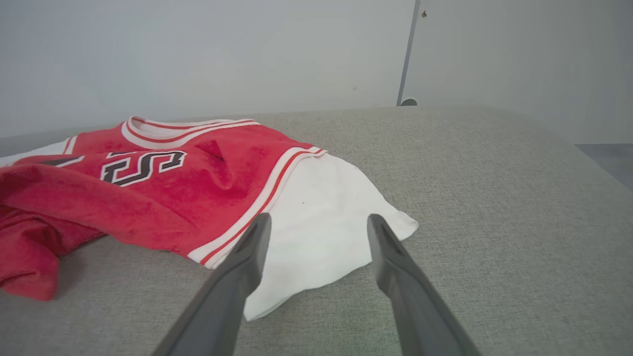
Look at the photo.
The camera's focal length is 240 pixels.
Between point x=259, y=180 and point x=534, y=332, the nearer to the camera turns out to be point x=534, y=332.
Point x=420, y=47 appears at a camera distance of five hundred thirty-eight millimetres.
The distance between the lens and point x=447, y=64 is five hundred sixty-three millimetres.
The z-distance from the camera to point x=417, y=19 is five hundred three millimetres.
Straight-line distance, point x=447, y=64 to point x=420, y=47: eighty-three millimetres.
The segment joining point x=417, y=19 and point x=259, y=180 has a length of five hundred fifteen millimetres.
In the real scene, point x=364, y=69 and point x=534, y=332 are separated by four hundred eighty-four millimetres, point to point.
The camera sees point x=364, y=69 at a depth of five hundred six millimetres.
